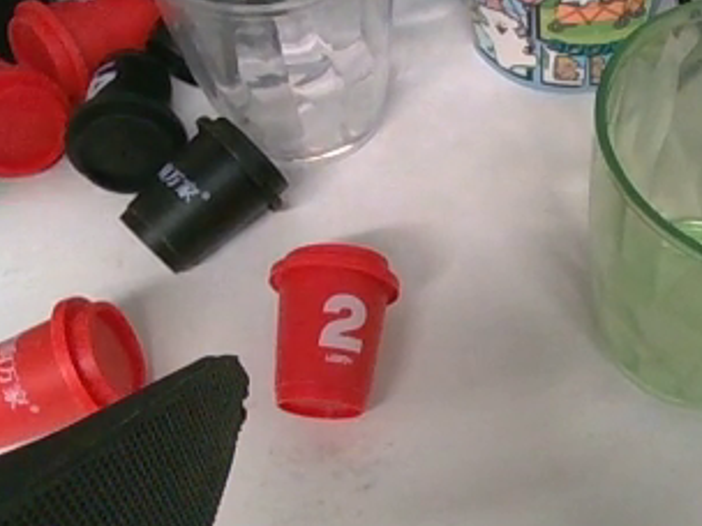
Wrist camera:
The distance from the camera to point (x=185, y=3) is 25 centimetres.
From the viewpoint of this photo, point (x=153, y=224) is 28 centimetres away.
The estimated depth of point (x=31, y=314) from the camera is 29 centimetres.
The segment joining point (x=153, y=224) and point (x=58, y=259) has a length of 4 centimetres.
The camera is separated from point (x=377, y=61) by 28 centimetres.
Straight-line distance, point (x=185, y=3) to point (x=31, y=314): 11 centimetres.
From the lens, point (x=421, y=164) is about 31 centimetres away.
